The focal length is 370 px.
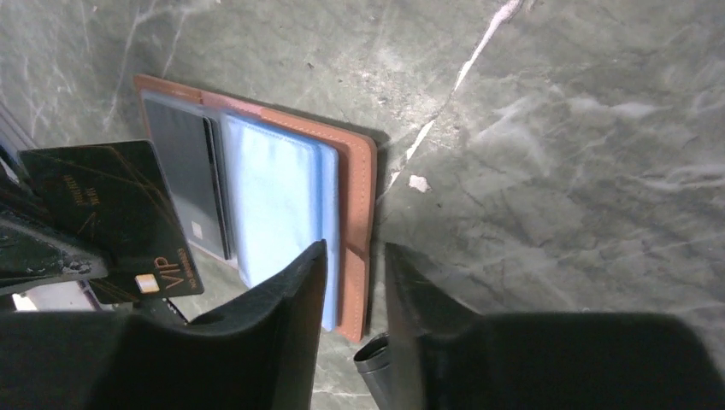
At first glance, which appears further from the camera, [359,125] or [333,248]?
[333,248]

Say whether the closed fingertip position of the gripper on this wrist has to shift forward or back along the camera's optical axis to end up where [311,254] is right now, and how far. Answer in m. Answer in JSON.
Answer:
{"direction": "back", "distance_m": 0.024}

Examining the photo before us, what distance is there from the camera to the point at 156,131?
20.8cm

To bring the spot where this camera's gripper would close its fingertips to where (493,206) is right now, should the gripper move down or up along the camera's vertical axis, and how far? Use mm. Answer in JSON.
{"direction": "up", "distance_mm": 18}

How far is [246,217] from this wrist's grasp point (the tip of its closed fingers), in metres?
0.069

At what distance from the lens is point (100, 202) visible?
0.164 meters

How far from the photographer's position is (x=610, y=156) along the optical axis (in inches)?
3.83

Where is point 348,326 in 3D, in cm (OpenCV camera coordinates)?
(-1.0, 6.1, 18.2)

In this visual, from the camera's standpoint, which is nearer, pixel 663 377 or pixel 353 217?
pixel 663 377

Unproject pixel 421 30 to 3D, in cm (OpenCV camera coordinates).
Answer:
(1.6, -5.3, 11.2)

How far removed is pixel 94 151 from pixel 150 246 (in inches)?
1.96

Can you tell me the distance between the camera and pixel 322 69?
0.454 ft

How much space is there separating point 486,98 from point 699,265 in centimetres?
7.1

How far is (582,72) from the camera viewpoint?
94 millimetres

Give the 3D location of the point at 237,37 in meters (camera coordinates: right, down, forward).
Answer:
(-0.056, -0.070, 0.156)

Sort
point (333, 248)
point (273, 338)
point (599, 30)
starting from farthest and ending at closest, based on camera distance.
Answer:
point (333, 248), point (599, 30), point (273, 338)

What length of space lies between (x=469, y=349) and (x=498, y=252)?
0.097 meters

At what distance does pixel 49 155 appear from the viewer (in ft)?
0.495

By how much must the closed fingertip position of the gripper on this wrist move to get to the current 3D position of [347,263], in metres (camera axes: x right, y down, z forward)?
(-0.004, 0.008, 0.015)

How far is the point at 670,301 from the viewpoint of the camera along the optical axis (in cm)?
10.2

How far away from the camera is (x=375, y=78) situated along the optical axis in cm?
12.7

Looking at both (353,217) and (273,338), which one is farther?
(353,217)

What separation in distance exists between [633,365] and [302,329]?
75 millimetres

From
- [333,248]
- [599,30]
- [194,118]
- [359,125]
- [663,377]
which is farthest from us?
[194,118]

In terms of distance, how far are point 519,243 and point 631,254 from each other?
30 mm

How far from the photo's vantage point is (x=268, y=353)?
63mm

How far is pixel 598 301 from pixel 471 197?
0.050 m
